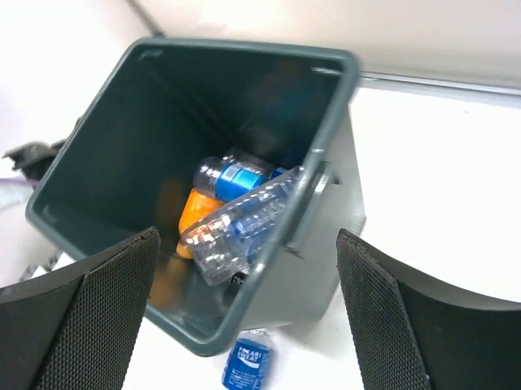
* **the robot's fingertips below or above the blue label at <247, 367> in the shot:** above
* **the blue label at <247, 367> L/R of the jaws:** left
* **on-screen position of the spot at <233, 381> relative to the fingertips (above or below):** below
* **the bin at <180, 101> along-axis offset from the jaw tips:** 33.5 cm
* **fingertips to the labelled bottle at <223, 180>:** 34.8 cm
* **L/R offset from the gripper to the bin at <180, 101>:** left 11.7 cm
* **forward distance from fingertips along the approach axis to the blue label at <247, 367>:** 2.5 cm
